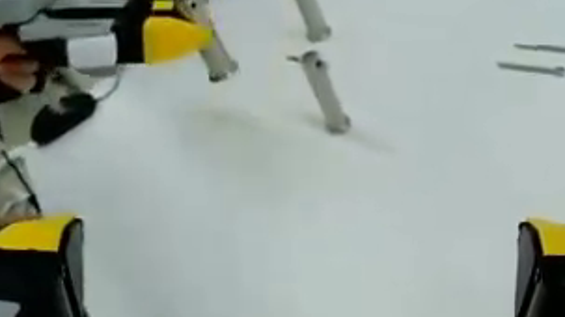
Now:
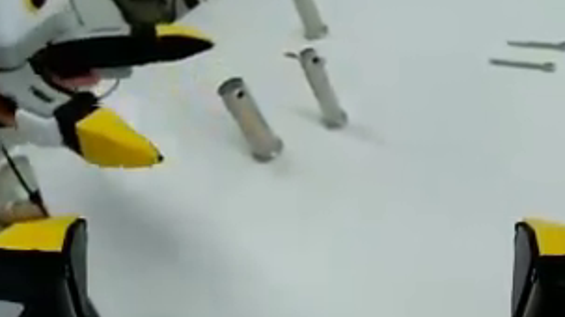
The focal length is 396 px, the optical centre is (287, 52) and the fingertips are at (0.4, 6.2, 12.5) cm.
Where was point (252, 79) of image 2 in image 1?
[253, 83]
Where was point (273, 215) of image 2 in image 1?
[274, 221]
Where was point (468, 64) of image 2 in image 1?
[474, 67]
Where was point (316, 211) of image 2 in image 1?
[318, 218]
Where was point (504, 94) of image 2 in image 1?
[510, 99]
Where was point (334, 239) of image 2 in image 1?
[337, 247]
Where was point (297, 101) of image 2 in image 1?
[299, 106]
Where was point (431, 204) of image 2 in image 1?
[437, 212]
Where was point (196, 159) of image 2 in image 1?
[197, 160]
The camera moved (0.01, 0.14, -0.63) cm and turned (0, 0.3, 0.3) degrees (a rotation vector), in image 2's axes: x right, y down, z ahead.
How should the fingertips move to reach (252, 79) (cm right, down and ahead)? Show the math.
In image 1: (253, 83)
Lens distortion: small
Without the rotation = (253, 83) rotated by (0, -0.3, -0.3) degrees = (251, 83)
Shift in y = 83 − 79 = 4 px, too small to triangulate
Depth by eye ≈ 39.0 cm
Right of the camera = (x − centre x) × depth ÷ focal length = (252 − 287) × 39.0 ÷ 396 = -3.4 cm
Down from the camera = (y − centre y) × depth ÷ focal length = (79 − 52) × 39.0 ÷ 396 = 2.7 cm
From the fingertips = (right, down, depth) − fingertips = (-3.4, 2.7, 39.0) − (0.4, 6.2, 12.5) = (-3.8, -3.5, 26.5) cm
Is that point where the fingertips would close? no
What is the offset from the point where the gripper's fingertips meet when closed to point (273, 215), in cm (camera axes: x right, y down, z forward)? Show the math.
In image 1: (274, 221)
Lens distortion: small
Without the rotation = (274, 221) rotated by (0, -0.3, -0.3) degrees = (273, 221)
Shift in y = 221 − 215 = 6 px, too small to triangulate
Depth by eye ≈ 23.5 cm
Right of the camera ≈ -0.9 cm
Down from the camera ≈ 10.2 cm
From the fingertips = (right, down, depth) − fingertips = (-0.9, 10.2, 23.5) − (0.4, 6.2, 12.5) = (-1.3, 4.0, 11.0) cm
Is that point where the fingertips would close? no
